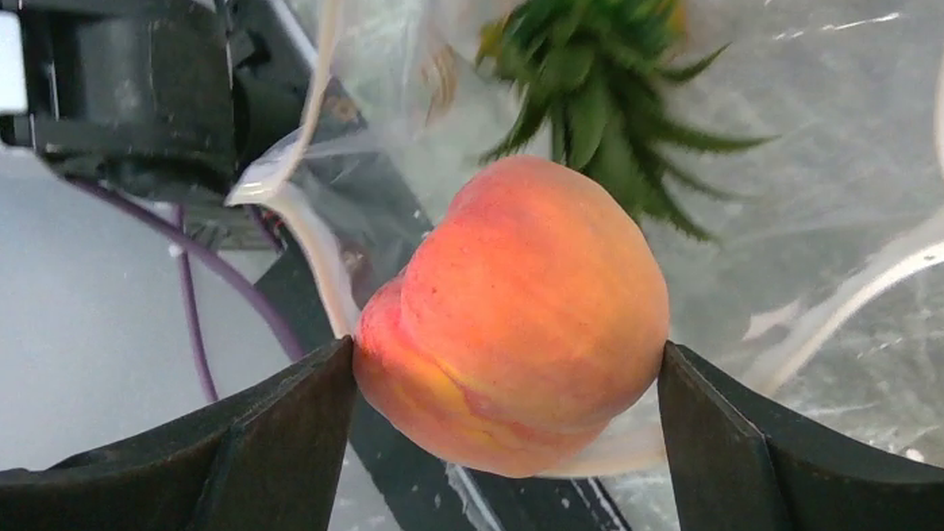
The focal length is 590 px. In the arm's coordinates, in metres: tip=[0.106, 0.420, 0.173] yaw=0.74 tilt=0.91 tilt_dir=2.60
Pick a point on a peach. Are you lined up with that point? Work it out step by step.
Peach: pixel (519, 312)
Going straight down, the gripper lands at: (512, 354)
Error right in the image ≈ 0.011 m
Error up in the image ≈ 0.013 m
Image right, in the arm's axes = (cos(yaw), sin(yaw)) = (cos(0.74), sin(0.74)) = (0.738, 0.674)
Image up, in the arm's axes = (-sin(yaw), cos(yaw)) = (-0.674, 0.738)
Move = error right · image right + error up · image up = 0.011 · (0.738, 0.674) + 0.013 · (-0.674, 0.738) = (-0.001, 0.017) m
Target = tip + move = (0.106, 0.420) + (-0.001, 0.017) = (0.105, 0.437) m
Distance to move = √((-0.001)² + 0.017²) = 0.017 m
Lined up (within 0.02 m)? 0.017 < 0.02, so yes
